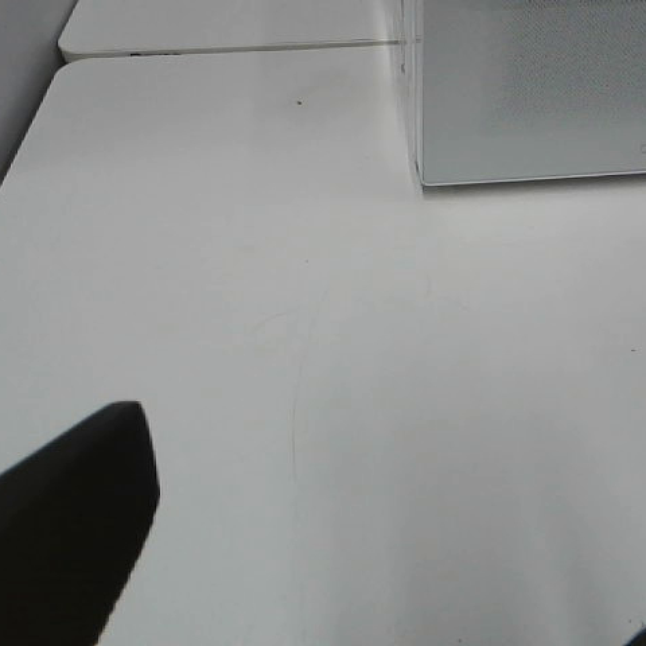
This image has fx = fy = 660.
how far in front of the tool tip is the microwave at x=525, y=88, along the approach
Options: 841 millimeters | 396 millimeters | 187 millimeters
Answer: 396 millimeters
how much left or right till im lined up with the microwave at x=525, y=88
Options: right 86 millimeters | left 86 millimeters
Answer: right 86 millimeters
